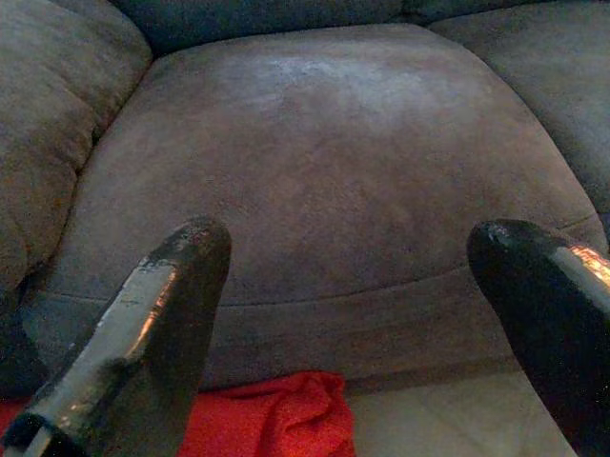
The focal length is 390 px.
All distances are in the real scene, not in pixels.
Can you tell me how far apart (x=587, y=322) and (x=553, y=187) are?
0.349 m

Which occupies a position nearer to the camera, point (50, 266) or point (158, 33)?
point (50, 266)

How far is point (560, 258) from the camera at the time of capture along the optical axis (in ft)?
0.232

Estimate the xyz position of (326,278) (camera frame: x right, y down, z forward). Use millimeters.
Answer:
(17, 44, 310)

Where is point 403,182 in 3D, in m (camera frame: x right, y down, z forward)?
(0.087, -0.037, 0.340)

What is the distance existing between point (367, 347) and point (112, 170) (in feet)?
0.933

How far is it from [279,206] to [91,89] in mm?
255

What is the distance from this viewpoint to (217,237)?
9.5 centimetres

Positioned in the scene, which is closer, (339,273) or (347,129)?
(339,273)

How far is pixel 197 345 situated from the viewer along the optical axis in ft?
0.255

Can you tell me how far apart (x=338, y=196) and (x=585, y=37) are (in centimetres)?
49.3

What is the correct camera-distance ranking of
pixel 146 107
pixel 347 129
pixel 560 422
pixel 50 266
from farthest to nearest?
1. pixel 146 107
2. pixel 347 129
3. pixel 50 266
4. pixel 560 422

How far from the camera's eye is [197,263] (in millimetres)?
79

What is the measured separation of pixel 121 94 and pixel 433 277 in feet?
1.353

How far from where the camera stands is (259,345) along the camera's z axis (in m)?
0.319

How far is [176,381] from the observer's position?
0.223 feet

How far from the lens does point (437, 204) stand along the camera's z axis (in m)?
0.332

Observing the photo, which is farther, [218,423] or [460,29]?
[460,29]

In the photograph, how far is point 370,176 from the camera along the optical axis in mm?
341

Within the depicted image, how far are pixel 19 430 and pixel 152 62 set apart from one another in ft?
2.115

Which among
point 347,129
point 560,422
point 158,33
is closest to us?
point 560,422

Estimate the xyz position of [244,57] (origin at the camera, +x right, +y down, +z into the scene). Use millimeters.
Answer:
(-86, -234, 540)

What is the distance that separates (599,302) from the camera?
0.062m
